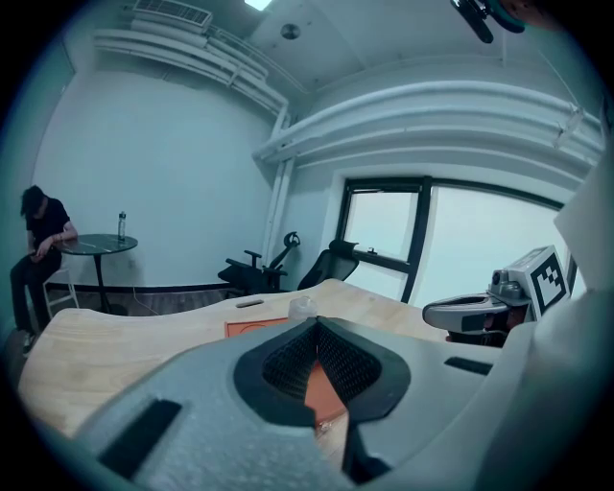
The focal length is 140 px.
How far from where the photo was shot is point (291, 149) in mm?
1513

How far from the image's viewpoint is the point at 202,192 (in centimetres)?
144.1

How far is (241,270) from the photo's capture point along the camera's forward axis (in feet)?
4.41

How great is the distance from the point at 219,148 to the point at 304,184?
1.21 meters

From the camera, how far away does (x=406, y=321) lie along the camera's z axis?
540 mm

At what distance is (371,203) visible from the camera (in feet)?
4.99

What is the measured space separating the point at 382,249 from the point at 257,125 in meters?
2.38

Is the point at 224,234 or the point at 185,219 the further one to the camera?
the point at 224,234

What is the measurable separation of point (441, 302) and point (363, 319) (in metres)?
0.46

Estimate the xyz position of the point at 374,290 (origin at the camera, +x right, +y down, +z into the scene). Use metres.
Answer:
(0.661, 0.466, 1.410)

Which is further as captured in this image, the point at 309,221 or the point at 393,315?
the point at 309,221

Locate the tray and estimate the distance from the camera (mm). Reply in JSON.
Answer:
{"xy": [253, 325], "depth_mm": 306}

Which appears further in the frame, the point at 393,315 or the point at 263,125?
the point at 263,125

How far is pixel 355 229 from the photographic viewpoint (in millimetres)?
1646

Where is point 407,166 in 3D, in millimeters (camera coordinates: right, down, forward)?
(832, -688, 1033)

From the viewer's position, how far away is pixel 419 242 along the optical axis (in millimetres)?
1117

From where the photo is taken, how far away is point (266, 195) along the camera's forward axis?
2.07m

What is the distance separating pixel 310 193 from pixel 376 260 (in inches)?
43.11
